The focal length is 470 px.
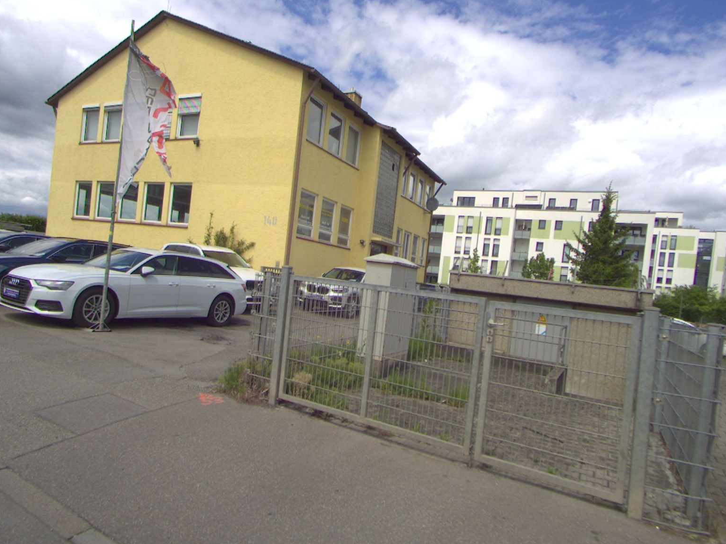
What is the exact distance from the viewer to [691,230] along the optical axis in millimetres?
81590

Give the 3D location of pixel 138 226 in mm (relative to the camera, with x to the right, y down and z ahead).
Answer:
(-9396, -1833, 19110)

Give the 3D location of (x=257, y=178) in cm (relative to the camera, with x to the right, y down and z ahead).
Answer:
(-378, -322, 1655)

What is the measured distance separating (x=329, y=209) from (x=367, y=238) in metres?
2.10

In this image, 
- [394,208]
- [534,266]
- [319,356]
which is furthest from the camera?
[534,266]

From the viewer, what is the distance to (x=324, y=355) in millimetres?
6313

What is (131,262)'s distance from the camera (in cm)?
849

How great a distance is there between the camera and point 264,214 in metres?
16.4

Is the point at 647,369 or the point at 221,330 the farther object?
the point at 221,330

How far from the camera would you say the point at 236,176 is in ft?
55.7

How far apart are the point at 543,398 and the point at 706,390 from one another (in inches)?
124

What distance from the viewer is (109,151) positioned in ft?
66.1

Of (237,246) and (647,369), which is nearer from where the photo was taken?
(647,369)

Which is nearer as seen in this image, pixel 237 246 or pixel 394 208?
pixel 237 246

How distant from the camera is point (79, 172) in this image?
20.9 meters

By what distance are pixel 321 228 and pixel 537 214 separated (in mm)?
51524

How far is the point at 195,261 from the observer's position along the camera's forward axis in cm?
966

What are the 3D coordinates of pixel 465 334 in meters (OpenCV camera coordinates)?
(2.52, 1.49, 11.61)

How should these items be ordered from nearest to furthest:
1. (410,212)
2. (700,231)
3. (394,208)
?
(394,208), (410,212), (700,231)

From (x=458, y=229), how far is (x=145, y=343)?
62849 mm

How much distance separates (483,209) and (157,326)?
60.9 m

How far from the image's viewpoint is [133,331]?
26.8 feet

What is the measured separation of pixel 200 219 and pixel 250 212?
2442 millimetres
